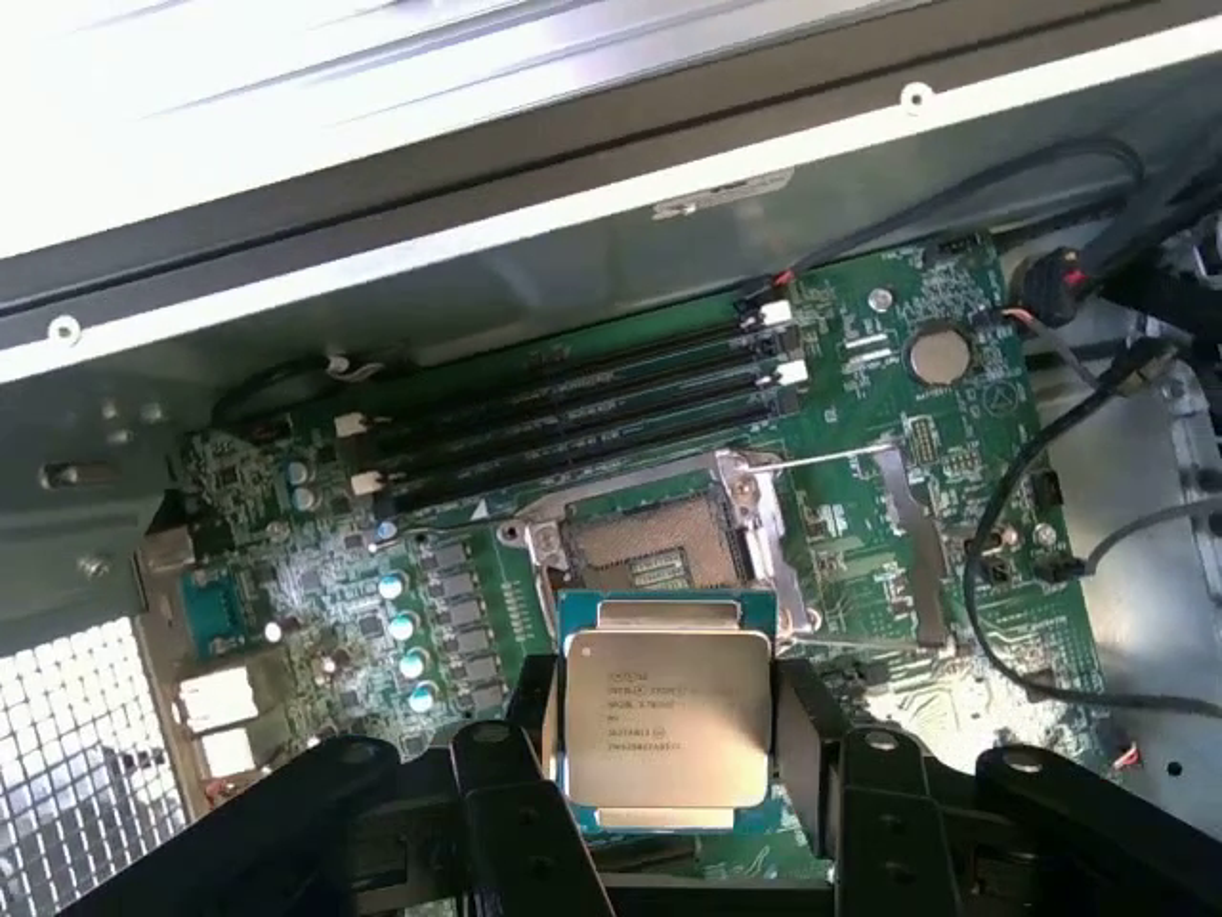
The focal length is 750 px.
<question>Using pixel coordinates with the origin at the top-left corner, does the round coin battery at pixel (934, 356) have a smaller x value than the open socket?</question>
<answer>No</answer>
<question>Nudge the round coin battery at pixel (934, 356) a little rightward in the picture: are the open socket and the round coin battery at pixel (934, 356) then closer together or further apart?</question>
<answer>Further apart</answer>
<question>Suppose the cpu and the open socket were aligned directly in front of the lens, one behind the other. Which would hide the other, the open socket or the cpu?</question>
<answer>The cpu</answer>
